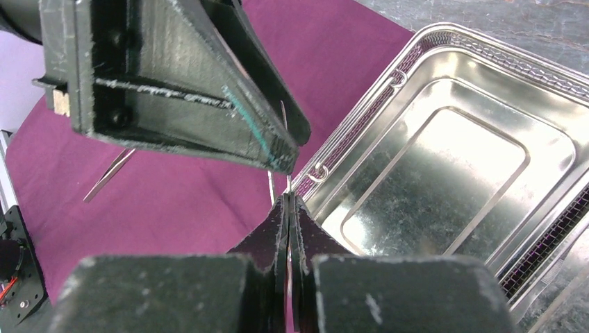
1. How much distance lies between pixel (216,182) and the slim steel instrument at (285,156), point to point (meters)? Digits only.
0.279
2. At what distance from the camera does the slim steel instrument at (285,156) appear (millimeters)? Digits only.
127
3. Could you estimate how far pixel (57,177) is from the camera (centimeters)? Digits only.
51.3
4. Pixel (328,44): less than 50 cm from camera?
yes
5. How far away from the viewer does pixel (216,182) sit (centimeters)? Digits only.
38.7
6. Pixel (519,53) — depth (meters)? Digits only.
0.236
